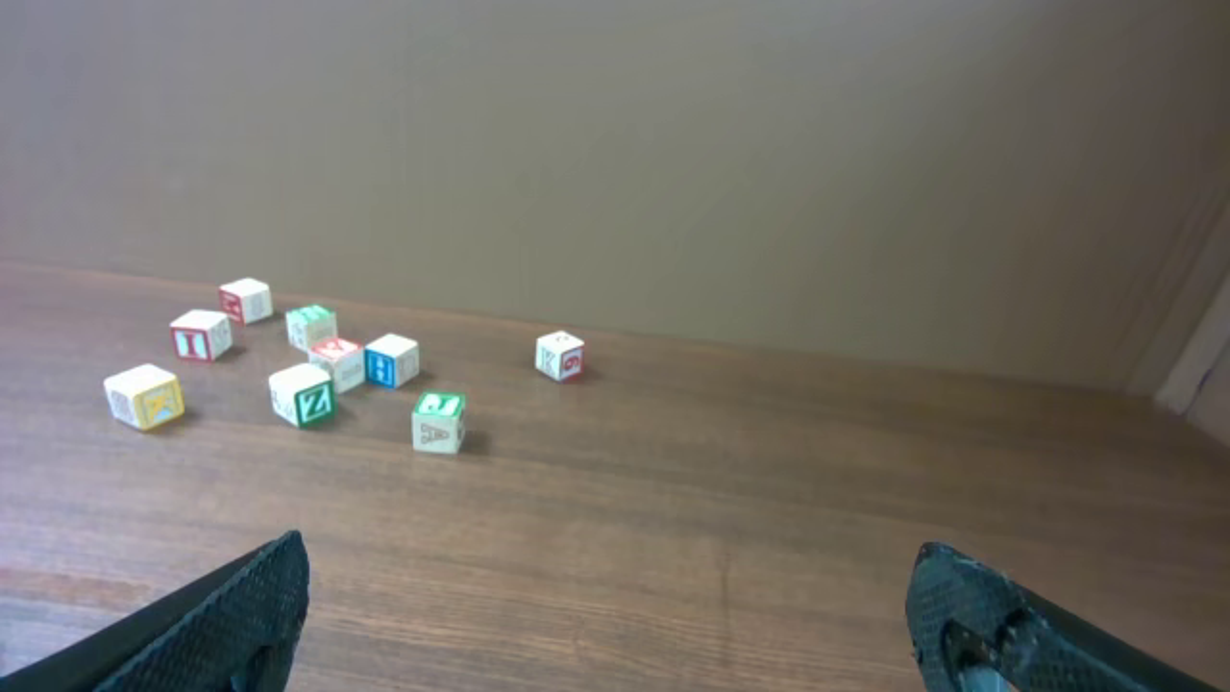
Tap the green-sided wooden cube at column 437, row 420 on its right side, camera view. Does the green-sided wooden cube at column 437, row 420 end up farther or closer, relative to the yellow-sided cube at column 143, row 391?
Options: farther | closer
Answer: closer
To push the yellow-sided cube at column 143, row 391 away from the green-sided wooden cube at column 437, row 420, which side of the yellow-sided cube at column 143, row 391 does my hand go on, left or right, from the camera's view?
Options: right | left
Answer: right
